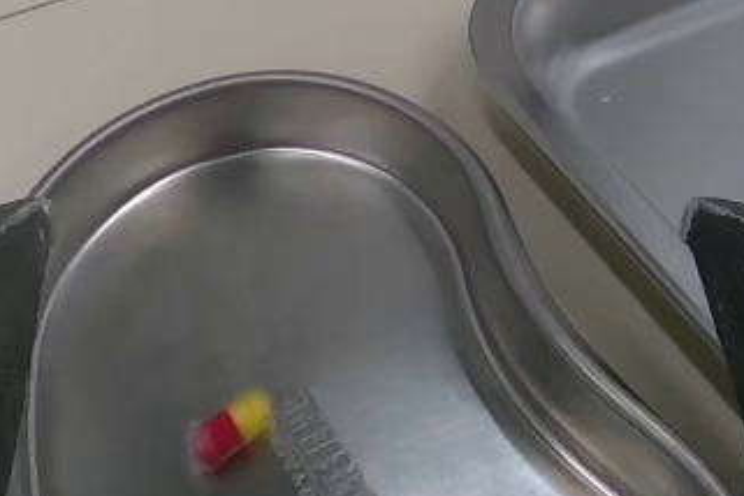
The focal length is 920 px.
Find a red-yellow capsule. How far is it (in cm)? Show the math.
Pixel: (237, 425)
Opposite edges: (190, 457), (273, 406)
Span in the image = sqrt((273 - 190)^2 + (457 - 406)^2) = 97 px
Real span: about 1.9 cm
Distance = focal length * real span / span in the image = 920 * 1.9 / 97 = 18.0 cm
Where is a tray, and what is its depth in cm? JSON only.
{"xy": [288, 235], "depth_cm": 20.8}
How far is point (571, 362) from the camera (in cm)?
16.9
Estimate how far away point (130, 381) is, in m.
0.189
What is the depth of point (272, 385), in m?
0.186
